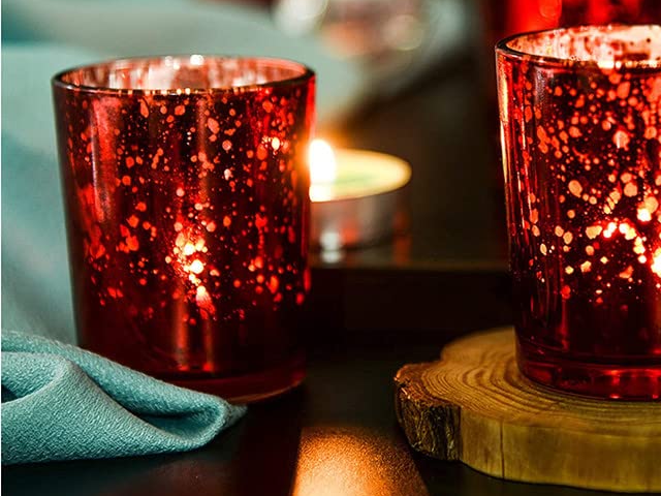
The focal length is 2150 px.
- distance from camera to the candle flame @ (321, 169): 54 cm
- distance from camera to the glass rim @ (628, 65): 40 cm
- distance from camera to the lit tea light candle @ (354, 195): 50 cm
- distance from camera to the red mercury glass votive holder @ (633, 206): 41 cm
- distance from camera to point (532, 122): 41 cm
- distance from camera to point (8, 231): 47 cm
